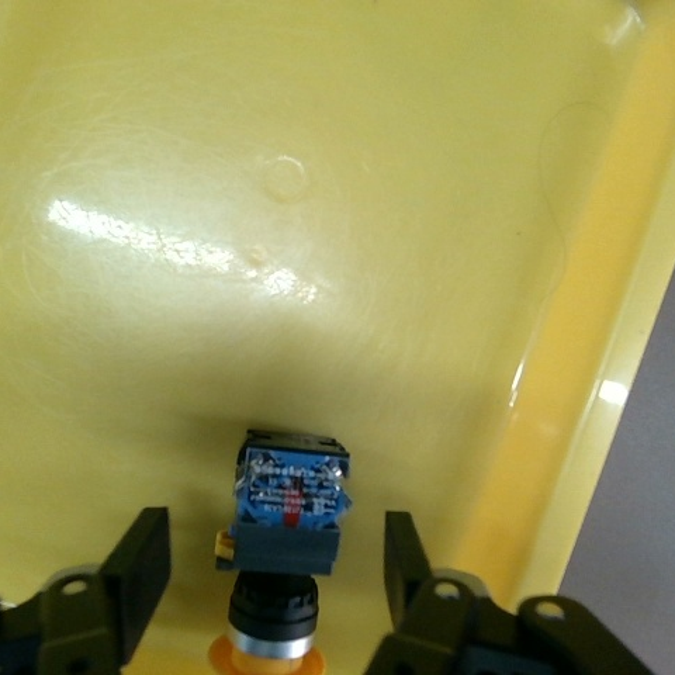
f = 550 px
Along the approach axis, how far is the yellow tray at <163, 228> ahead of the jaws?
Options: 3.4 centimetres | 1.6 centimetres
3.4 centimetres

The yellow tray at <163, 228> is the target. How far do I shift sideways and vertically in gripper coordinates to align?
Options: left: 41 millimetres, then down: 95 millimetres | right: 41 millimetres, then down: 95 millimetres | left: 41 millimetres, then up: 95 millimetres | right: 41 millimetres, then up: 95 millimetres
left: 41 millimetres, then up: 95 millimetres

